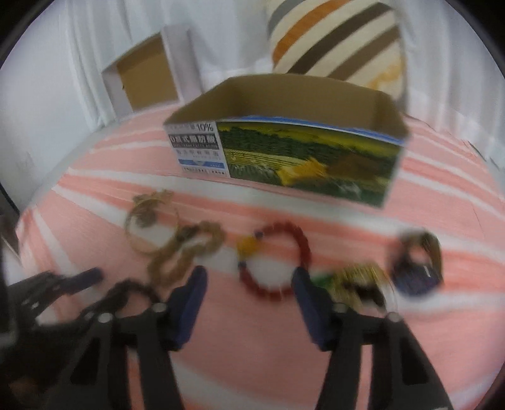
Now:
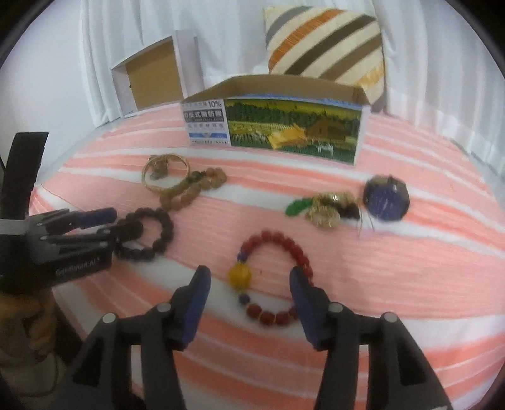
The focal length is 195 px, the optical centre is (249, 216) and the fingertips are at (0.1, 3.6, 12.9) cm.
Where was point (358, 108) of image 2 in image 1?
[396, 142]
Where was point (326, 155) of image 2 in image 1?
[350, 197]
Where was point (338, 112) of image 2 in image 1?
[371, 146]
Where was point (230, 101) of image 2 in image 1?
[225, 124]
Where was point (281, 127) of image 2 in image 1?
[294, 161]
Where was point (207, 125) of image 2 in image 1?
[199, 152]
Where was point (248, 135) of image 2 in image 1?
[251, 167]
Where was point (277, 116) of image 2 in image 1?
[289, 147]
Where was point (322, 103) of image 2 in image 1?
[349, 132]
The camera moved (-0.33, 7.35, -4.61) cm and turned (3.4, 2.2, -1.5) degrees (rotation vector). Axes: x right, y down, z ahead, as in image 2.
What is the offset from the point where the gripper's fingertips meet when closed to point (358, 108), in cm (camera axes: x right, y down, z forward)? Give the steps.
In image 1: (396, 142)
Lens distortion: too large to triangulate
Estimated depth ≈ 17.1 cm
Right of the camera ≈ 12.5 cm
Down from the camera ≈ -12.4 cm
From the fingertips = (right, down, depth) − fingertips = (12.5, -12.4, 17.1) − (0.1, 3.6, 12.9) = (12.4, -16.0, 4.2) cm
Would closing now pinch that exact spot? no
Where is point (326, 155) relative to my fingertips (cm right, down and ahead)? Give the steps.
In image 1: (350, 197)
Lens distortion: too large to triangulate
Estimated depth ≈ 23.3 cm
Right of the camera ≈ 10.2 cm
Down from the camera ≈ -8.0 cm
From the fingertips = (right, down, depth) − fingertips = (10.2, -8.0, 23.3) − (0.1, 3.6, 12.9) = (10.1, -11.6, 10.4) cm
Would closing now pinch that exact spot? no
